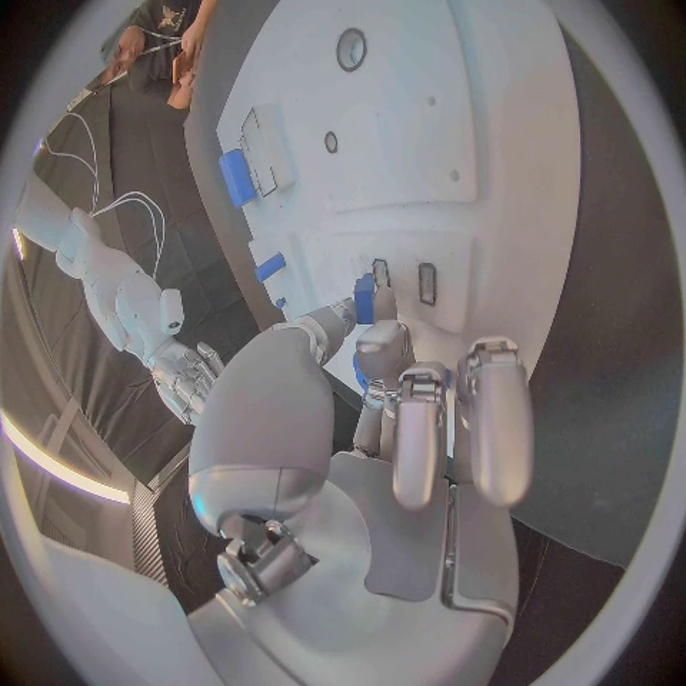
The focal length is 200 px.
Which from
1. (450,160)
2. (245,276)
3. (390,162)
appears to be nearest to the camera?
(450,160)

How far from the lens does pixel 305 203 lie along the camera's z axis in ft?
0.538

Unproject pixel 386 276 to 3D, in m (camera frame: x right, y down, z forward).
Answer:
(0.029, -0.039, 0.135)

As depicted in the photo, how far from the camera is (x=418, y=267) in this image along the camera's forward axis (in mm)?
115

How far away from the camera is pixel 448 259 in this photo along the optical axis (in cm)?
9.7

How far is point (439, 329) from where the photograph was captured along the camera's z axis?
5.32 inches

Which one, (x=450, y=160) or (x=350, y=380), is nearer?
(x=450, y=160)

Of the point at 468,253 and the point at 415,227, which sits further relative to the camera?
the point at 415,227

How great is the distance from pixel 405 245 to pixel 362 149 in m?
0.055

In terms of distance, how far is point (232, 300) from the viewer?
3.555 ft

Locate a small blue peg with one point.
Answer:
(365,300)

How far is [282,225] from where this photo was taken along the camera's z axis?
0.693 feet

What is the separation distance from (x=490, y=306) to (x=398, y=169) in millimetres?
83

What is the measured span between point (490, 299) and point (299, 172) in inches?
6.67

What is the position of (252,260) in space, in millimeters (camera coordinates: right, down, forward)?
(-205, -146, 382)

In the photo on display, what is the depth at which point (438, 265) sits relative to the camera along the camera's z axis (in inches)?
4.07

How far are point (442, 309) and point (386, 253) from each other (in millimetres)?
48

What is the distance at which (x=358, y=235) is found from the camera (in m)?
0.139
